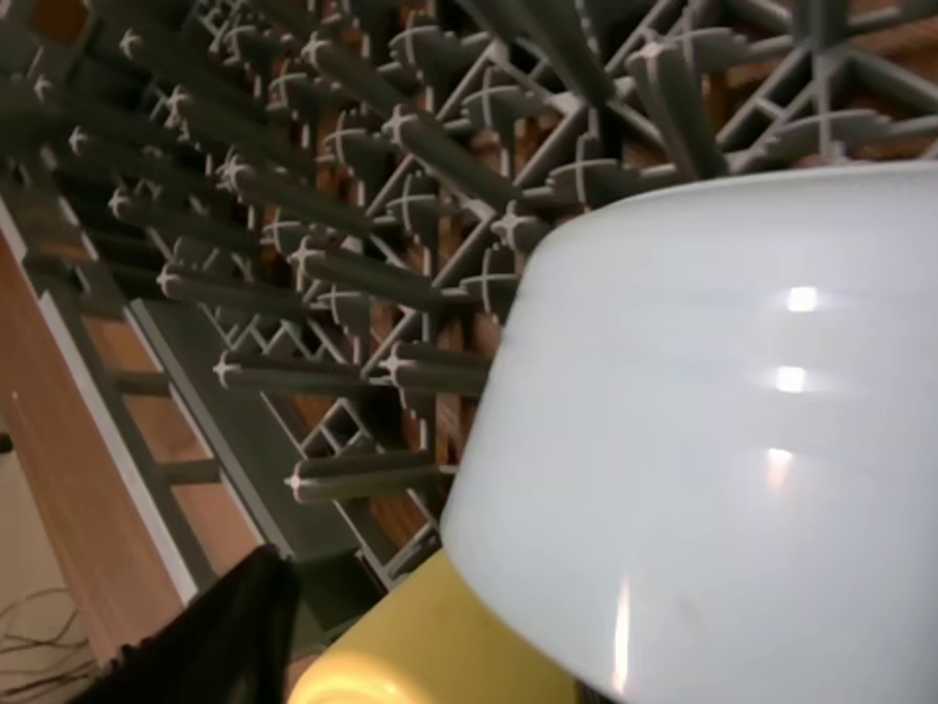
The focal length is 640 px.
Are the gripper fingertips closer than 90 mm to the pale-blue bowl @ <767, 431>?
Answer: Yes.
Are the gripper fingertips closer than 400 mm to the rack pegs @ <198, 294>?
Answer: Yes.
